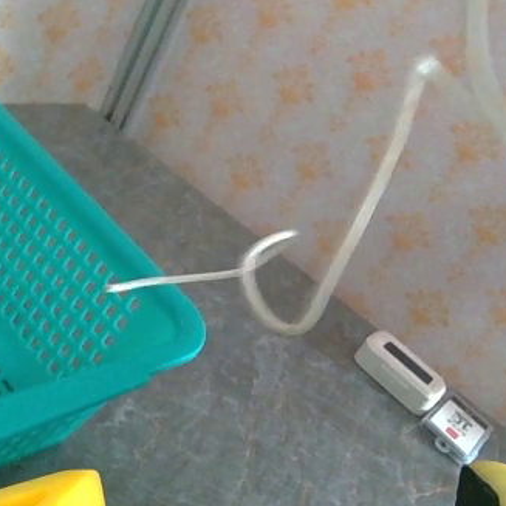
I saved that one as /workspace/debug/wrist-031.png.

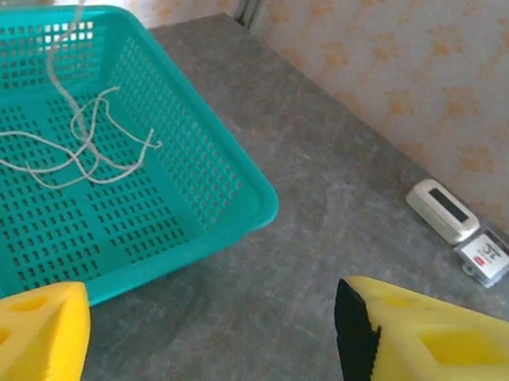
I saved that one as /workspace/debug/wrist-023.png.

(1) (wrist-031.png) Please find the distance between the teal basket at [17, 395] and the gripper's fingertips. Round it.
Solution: Approximately 17 cm.
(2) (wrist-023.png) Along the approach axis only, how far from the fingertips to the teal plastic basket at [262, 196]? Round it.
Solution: Around 29 cm to go.
